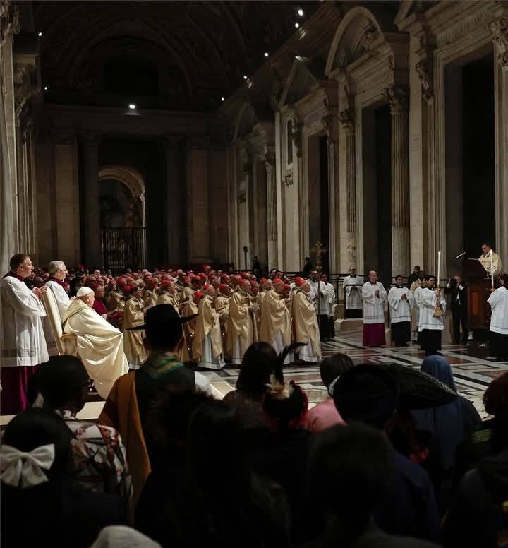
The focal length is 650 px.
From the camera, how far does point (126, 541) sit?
1.77 m

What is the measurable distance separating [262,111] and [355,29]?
30.0 ft

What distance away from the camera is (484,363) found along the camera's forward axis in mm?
11469

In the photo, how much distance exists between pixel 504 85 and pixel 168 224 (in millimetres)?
23454

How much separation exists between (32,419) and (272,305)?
9972 mm

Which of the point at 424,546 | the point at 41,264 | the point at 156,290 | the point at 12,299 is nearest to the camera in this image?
the point at 424,546

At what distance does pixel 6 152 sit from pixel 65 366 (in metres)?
3.90

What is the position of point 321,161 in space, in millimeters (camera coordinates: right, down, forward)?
(2570, -4292, 24812)

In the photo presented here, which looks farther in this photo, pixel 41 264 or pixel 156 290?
pixel 41 264

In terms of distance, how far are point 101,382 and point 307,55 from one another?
62.8 ft

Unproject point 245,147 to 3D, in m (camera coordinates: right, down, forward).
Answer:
(-0.39, -6.01, 30.88)

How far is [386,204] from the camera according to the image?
21.1 meters

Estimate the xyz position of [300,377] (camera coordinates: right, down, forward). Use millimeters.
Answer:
(780, 1745, 10984)

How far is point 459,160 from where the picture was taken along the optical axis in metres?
16.7

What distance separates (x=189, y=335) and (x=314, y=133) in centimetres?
1310

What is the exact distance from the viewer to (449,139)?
16.6m

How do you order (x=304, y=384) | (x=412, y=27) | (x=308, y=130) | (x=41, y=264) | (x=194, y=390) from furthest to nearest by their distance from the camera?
(x=41, y=264)
(x=308, y=130)
(x=412, y=27)
(x=304, y=384)
(x=194, y=390)

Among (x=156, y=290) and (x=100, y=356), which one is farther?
(x=156, y=290)

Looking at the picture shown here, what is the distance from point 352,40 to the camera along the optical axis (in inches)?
789

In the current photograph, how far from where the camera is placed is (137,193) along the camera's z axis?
44.7m

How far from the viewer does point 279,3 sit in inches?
1086

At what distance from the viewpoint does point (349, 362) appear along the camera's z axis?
392 centimetres

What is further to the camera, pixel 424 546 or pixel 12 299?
pixel 12 299
